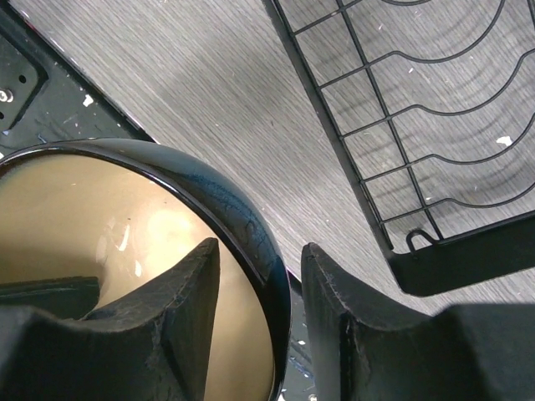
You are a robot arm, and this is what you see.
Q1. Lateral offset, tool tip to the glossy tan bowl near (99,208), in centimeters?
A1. 6.8 centimeters to the left

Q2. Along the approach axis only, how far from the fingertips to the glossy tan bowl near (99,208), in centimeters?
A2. 1.6 centimeters

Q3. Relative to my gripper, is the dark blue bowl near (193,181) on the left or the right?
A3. left

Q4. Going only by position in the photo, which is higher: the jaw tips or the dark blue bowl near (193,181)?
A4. the dark blue bowl near (193,181)

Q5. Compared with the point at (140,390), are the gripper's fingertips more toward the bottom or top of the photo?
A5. top

